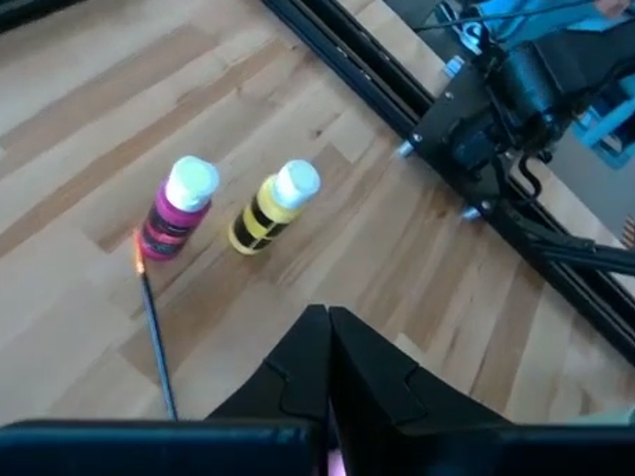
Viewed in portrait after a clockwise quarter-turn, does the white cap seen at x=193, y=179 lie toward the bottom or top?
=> top
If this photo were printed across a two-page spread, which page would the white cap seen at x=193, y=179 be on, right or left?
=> left
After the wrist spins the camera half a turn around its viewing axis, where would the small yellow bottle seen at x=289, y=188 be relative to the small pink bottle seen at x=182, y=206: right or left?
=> left
